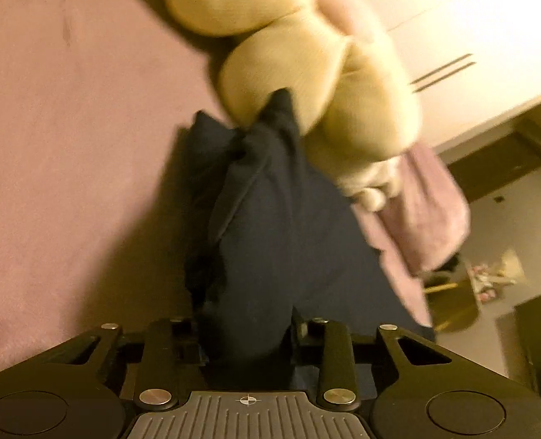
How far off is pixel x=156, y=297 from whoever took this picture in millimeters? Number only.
185
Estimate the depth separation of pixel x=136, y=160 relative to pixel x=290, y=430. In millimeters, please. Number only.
168
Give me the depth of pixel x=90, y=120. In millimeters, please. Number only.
192
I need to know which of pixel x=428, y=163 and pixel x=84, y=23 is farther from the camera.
pixel x=428, y=163
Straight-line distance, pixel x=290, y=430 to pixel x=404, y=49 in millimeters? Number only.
2105
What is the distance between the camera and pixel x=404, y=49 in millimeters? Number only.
1627
